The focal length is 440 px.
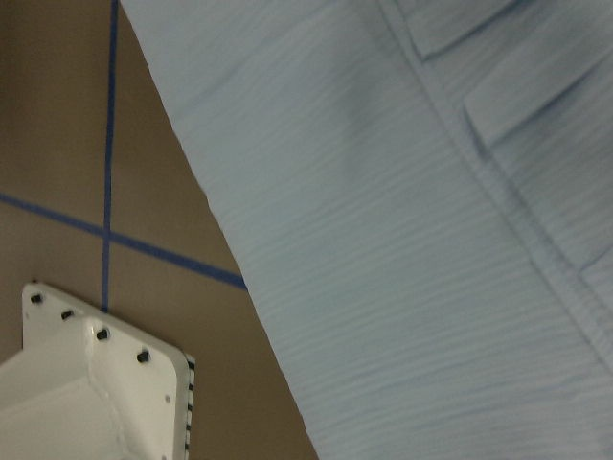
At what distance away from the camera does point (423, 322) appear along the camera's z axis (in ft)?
0.874

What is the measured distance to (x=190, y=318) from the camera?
37.8 cm

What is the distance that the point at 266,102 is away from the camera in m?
0.312

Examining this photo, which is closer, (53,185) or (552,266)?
(552,266)

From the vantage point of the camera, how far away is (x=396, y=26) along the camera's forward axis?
0.853 ft

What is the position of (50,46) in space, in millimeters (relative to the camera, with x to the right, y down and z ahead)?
(-262, -186, 449)

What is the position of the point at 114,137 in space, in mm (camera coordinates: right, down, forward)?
(-179, -84, 410)

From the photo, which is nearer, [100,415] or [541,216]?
[541,216]

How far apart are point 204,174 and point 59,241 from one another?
0.231 meters

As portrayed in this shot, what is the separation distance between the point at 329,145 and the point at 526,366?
17.4cm

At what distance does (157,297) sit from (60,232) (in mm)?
159

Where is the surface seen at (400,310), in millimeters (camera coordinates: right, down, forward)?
(58, 50, 273)

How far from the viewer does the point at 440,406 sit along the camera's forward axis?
0.869ft

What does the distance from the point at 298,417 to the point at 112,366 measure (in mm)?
204

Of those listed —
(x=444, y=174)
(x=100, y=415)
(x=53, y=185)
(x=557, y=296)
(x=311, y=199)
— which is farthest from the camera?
(x=53, y=185)

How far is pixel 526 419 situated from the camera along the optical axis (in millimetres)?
241

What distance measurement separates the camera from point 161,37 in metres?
0.358

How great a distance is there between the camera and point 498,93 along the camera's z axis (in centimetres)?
23.3

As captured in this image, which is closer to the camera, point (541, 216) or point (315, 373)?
point (541, 216)

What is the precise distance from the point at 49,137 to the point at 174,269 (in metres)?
0.224

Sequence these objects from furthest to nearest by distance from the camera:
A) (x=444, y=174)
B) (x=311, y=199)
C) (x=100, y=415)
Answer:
1. (x=100, y=415)
2. (x=311, y=199)
3. (x=444, y=174)

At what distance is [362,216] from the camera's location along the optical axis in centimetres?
28.2

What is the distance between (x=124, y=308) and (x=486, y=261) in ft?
1.092
